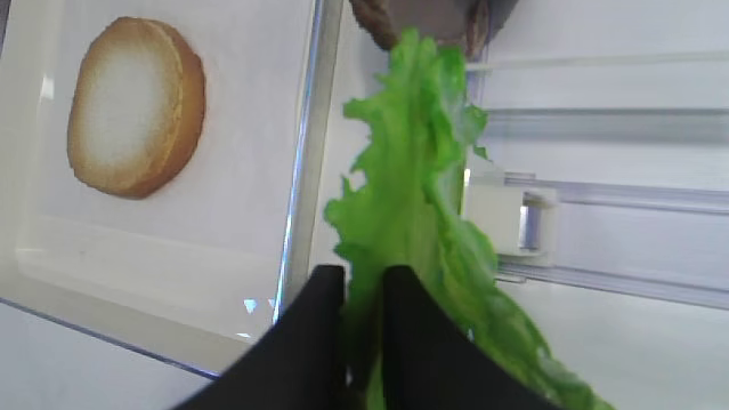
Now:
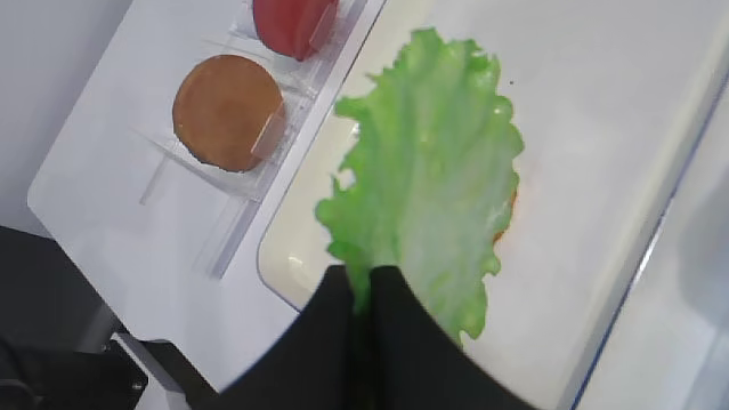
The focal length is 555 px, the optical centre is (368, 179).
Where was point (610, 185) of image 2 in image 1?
[284, 27]
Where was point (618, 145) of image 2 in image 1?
out of view
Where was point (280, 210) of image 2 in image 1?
out of view
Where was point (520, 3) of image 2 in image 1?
out of view
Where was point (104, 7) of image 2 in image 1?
out of view
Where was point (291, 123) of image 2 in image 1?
out of view
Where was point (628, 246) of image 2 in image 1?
[314, 85]
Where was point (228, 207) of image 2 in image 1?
out of view
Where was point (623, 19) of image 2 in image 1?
out of view
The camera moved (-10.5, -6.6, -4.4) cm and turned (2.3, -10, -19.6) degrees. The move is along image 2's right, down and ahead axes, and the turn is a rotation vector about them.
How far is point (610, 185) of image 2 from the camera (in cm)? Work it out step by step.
In image 1: (284, 27)
Lens distortion: small
Corrected for the turn = (284, 27) rotated by (-2.3, 10, 19.6) degrees = (431, 48)
Parallax in x = 431 - 610 = -179 px
Pixels from centre = 431 - 368 = 63 px
Depth = (focal length · move right - pixels from centre · move ahead) / parallax = (555 · (-10.5) - 63 · (-4.4)) / (-179) = (-5827.5 - (-277.2)) / (-179) = -5550.3 / (-179) = 31.0 cm
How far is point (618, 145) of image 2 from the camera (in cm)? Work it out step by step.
In image 1: out of view, so can't triangulate
Depth ≈ 31.8 cm
